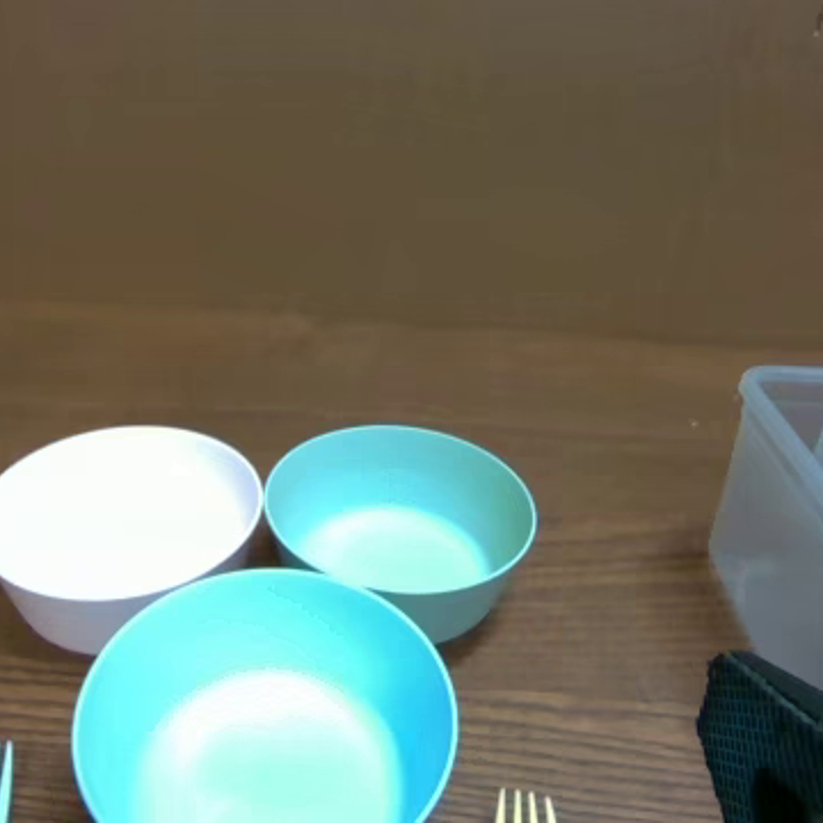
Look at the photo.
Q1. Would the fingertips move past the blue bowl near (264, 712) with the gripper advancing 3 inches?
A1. Nope.

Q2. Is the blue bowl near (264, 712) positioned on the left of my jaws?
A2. Yep.

